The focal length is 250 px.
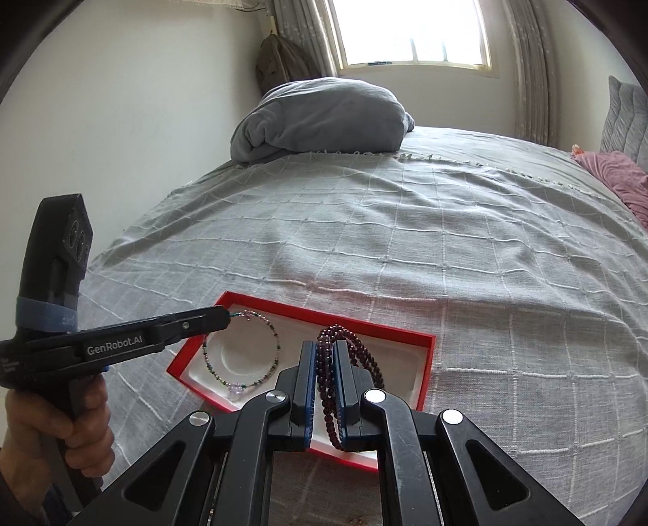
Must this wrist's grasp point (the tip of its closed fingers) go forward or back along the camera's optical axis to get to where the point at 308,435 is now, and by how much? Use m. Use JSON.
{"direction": "back", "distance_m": 0.065}

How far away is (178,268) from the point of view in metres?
0.37

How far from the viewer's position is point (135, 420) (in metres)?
0.18

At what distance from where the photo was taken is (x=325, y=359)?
0.361 feet

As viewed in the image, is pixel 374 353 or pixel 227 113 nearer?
pixel 374 353

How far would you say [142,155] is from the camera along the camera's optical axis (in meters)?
1.00

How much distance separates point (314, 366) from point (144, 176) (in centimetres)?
156.3

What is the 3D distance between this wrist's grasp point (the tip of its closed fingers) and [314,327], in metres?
0.06

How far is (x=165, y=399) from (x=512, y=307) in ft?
1.18

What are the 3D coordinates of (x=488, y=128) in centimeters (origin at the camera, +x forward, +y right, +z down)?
(151.4, 141.7, -136.0)

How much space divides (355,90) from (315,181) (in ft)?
1.27

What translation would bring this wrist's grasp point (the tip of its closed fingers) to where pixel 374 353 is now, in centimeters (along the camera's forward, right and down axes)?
(3.5, 3.2, 1.0)

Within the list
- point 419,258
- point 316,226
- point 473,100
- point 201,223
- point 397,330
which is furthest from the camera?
point 473,100

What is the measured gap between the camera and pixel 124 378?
22.0cm

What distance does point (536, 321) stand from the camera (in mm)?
181

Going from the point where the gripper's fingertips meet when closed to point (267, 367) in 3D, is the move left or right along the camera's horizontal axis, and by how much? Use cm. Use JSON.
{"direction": "left", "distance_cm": 4.3}

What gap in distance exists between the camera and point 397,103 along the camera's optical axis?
602 millimetres

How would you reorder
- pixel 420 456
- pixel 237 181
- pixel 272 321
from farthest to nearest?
pixel 237 181 → pixel 272 321 → pixel 420 456

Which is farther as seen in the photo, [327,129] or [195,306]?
[327,129]

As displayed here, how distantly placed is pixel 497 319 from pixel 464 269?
80mm

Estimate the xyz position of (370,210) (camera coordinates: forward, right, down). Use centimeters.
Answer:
(38.7, 7.2, -12.0)

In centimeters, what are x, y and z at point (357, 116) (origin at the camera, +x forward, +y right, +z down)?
(59.8, 9.2, -48.5)

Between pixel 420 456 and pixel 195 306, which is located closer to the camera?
pixel 420 456

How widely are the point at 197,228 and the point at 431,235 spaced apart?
44.6 centimetres

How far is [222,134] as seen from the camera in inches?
59.57

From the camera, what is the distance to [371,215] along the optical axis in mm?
371

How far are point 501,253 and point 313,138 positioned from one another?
60.3 centimetres
